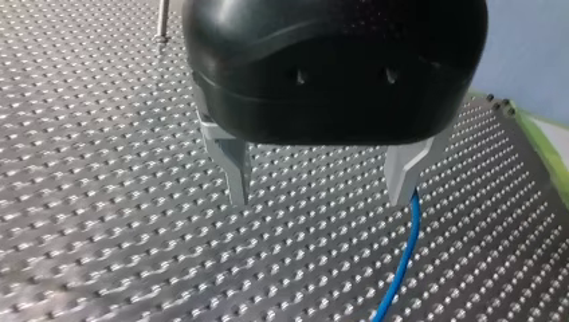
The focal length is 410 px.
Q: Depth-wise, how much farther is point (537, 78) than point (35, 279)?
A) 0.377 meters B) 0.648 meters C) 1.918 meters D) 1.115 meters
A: B
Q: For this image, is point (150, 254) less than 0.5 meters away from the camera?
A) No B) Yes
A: B
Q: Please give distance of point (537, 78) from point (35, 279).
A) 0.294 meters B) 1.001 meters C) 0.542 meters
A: B
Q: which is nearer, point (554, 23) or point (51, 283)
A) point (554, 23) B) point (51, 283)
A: B
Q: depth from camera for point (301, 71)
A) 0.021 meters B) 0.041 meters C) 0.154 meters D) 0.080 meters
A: D
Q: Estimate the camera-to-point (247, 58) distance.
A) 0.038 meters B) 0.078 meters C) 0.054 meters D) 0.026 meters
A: B
